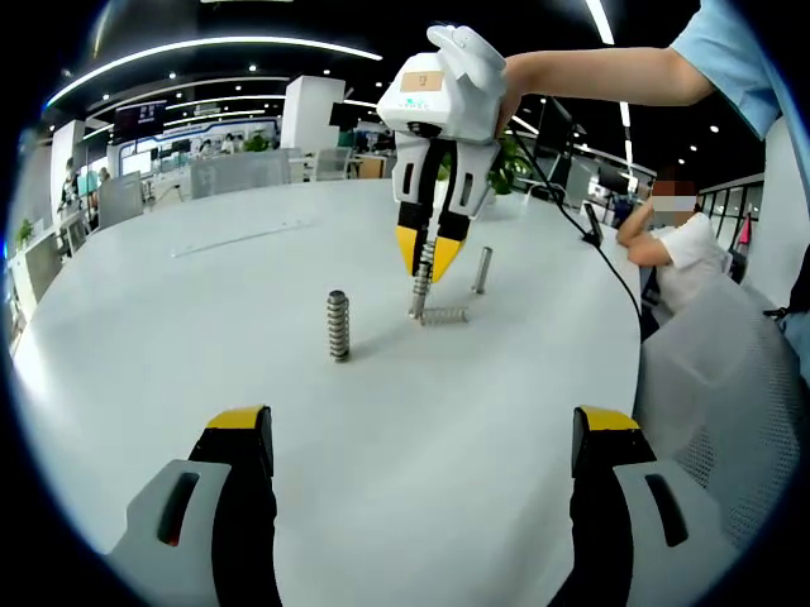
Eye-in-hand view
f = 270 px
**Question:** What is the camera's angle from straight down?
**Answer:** roughly 58 degrees

